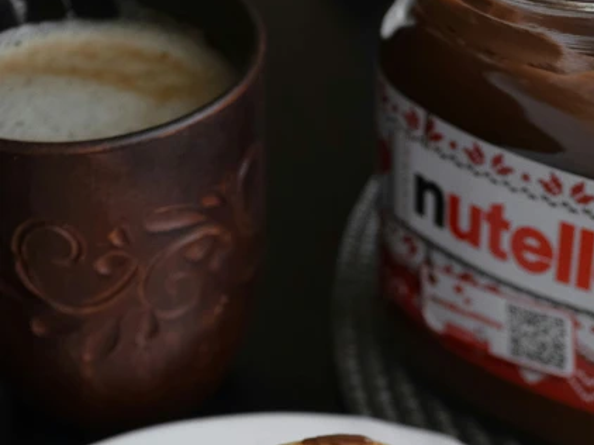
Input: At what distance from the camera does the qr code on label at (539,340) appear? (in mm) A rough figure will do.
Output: I'd estimate 533 mm.
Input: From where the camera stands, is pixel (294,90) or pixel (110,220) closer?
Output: Looks like pixel (110,220).
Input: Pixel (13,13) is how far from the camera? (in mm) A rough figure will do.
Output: 535 mm, roughly.
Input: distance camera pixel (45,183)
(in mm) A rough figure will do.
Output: Depth: 484 mm.
